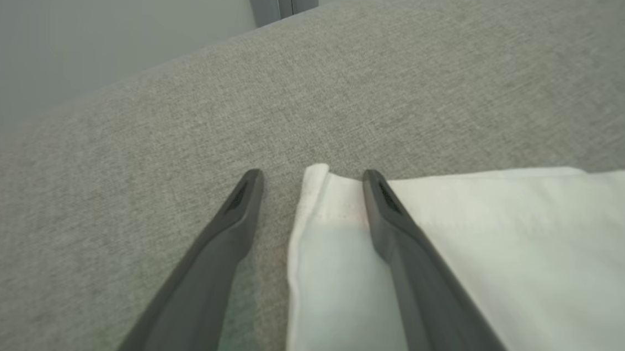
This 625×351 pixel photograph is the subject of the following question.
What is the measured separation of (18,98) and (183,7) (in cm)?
27.2

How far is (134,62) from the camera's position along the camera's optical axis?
15.12 inches

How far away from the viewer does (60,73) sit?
0.347 metres

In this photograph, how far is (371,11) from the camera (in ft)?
0.463

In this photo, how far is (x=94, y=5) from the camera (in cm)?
29.8

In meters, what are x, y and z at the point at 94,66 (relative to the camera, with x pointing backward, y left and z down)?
(-0.362, 0.315, -0.157)

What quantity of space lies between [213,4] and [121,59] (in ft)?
0.517

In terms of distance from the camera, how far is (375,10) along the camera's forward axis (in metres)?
0.141

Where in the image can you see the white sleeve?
(503,249)

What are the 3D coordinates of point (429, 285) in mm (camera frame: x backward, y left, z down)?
(-65, -28, 26)

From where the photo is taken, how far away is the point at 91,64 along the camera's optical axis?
1.170ft

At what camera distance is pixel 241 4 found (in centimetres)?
38.1

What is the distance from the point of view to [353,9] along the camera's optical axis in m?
0.144
